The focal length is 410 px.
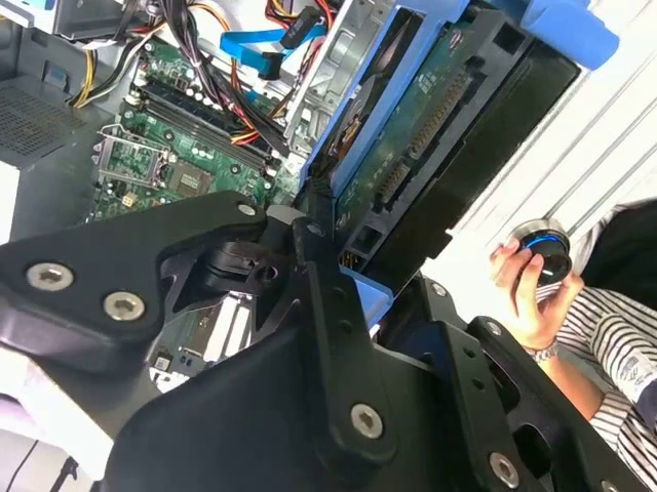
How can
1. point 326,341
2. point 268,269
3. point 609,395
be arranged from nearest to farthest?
1. point 326,341
2. point 268,269
3. point 609,395

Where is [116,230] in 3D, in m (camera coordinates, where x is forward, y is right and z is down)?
(0.078, -0.041, -0.003)

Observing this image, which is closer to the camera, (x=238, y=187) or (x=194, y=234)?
(x=194, y=234)

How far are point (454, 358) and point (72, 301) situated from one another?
7.2 centimetres

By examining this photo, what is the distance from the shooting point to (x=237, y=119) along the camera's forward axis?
372mm

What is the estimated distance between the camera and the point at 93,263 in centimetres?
6.9

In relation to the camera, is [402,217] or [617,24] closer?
[402,217]

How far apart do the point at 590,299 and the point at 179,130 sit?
2.094ft

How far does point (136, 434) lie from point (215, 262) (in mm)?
52

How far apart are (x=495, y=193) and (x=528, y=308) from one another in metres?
0.135

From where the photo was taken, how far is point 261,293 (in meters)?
0.107

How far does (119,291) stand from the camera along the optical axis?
0.218 ft

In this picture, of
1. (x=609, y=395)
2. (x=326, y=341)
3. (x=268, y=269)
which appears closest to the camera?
(x=326, y=341)

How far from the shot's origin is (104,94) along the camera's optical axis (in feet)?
1.348

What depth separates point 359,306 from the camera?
8.7 cm

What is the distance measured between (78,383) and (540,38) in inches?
4.05

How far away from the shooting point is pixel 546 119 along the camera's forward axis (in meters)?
0.424

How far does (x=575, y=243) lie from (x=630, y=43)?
0.222 meters

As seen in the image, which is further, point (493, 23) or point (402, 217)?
point (402, 217)

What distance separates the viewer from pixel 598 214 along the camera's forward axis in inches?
18.73

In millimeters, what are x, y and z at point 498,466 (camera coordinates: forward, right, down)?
(66, 28, 36)

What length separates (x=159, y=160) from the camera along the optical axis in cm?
43.3

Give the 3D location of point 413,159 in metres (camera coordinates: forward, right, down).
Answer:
(0.101, 0.022, -0.021)
